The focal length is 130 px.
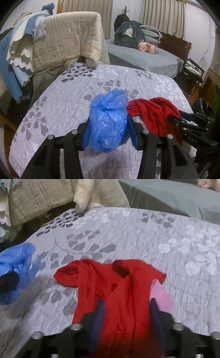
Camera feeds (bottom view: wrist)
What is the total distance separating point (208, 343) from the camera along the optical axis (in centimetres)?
5.3

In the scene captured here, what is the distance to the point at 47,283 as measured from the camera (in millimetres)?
210

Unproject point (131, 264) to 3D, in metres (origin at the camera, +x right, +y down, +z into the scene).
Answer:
(0.025, -0.005, 0.153)

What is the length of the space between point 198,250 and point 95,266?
175mm

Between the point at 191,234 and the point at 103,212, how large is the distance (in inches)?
9.70

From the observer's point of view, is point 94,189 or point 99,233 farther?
point 94,189

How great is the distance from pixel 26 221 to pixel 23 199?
0.316ft

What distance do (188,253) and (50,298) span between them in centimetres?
23.4

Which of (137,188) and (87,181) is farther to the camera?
(137,188)

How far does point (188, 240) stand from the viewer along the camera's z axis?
0.22m

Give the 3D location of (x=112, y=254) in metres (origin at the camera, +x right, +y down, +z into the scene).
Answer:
(0.005, -0.025, 0.229)

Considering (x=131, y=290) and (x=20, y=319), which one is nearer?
(x=131, y=290)

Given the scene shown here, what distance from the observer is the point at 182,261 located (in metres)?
0.18

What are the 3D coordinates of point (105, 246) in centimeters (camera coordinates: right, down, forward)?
(-0.8, -4.1, 24.9)

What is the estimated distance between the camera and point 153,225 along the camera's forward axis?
10.63 inches

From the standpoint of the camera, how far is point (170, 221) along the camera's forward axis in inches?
10.68

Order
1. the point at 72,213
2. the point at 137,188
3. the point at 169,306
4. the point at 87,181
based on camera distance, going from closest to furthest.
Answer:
the point at 169,306
the point at 87,181
the point at 72,213
the point at 137,188

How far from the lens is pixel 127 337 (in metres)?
0.10

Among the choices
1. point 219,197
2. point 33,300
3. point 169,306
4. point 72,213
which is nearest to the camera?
point 169,306

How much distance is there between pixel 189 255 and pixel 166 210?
48.8 centimetres

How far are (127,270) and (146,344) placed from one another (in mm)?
82

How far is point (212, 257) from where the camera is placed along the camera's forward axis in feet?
0.57

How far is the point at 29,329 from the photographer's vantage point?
153 millimetres
